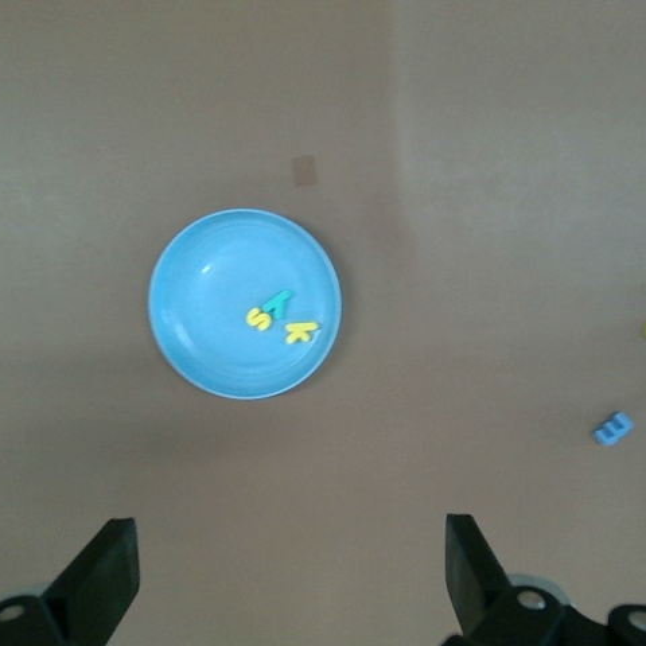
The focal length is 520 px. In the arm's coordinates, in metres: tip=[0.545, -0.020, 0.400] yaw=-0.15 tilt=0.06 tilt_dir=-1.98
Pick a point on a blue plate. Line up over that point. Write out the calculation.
Blue plate: pixel (195, 310)
Going straight down, the gripper lands at: (322, 335)
Offset right in the picture ≈ -0.136 m
Offset up in the picture ≈ 0.028 m
Picture right, in the arm's axes = (cos(yaw), sin(yaw)) = (cos(-0.15), sin(-0.15)) = (0.989, -0.149)
Picture up, in the arm's axes = (-sin(yaw), cos(yaw)) = (0.149, 0.989)
Move = offset right · picture right + offset up · picture up = -0.136 · (0.989, -0.149) + 0.028 · (0.149, 0.989) = (-0.130, 0.048) m
Goal = tip + move = (0.545, -0.020) + (-0.130, 0.048) = (0.415, 0.028) m
Distance to move = √((-0.130)² + 0.048²) = 0.139 m
Lined up before moving (within 0.02 m)? 0.139 ≥ 0.02, so no
